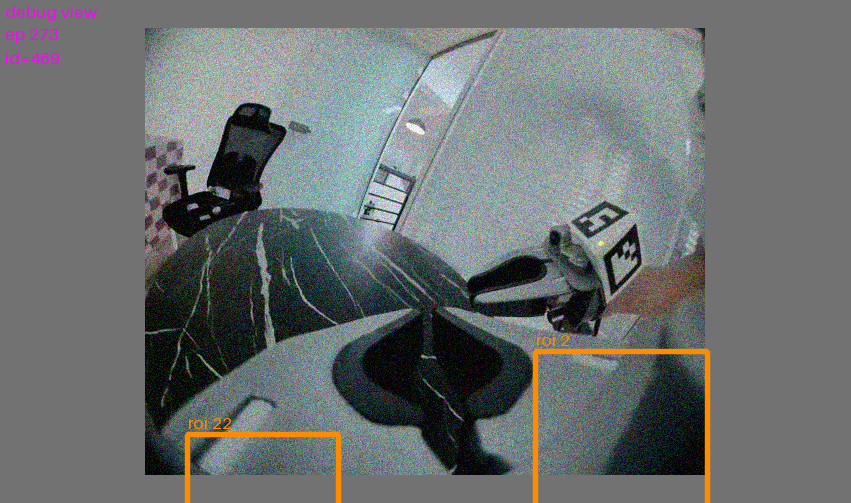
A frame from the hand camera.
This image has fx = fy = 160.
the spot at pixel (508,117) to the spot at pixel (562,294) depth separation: 396 millimetres.
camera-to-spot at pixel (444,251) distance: 741 millimetres.
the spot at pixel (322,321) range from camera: 225 millimetres.
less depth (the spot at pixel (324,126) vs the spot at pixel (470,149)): The spot at pixel (470,149).
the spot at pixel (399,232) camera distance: 1001 millimetres.
